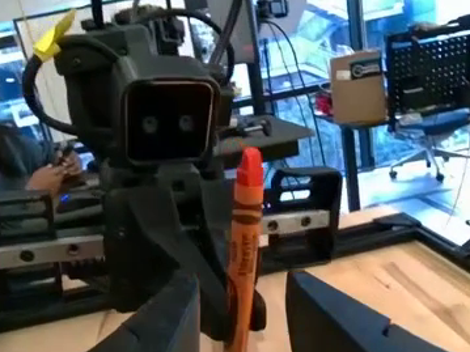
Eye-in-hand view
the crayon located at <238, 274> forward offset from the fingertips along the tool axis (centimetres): 2
